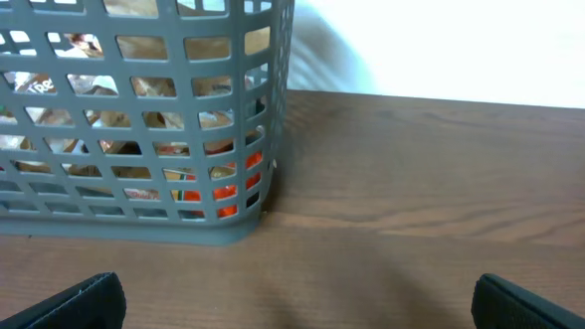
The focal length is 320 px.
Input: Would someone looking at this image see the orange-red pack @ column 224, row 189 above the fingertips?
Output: yes
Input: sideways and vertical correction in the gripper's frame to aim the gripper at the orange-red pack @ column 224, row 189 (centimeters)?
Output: 7.3 cm to the left, 4.3 cm down
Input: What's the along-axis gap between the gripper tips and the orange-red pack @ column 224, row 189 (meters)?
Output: 0.155 m
